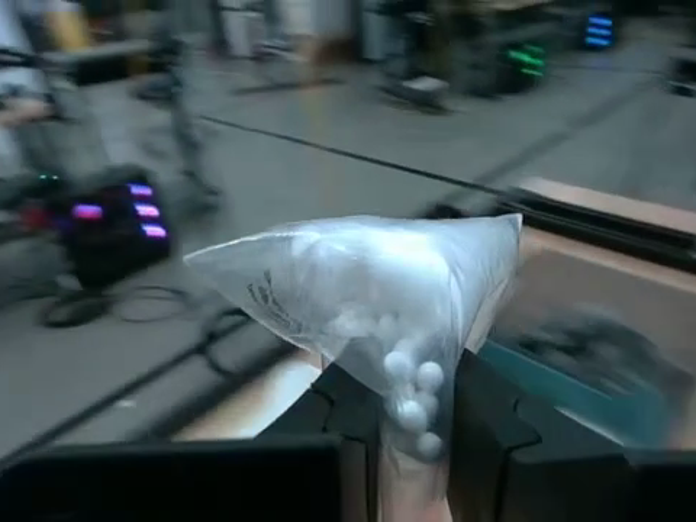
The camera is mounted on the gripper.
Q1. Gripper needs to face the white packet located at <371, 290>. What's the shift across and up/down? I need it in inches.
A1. Left: 0.3 inches / up: 0.7 inches.

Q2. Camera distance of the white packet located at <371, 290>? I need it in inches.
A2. 3.7 inches.

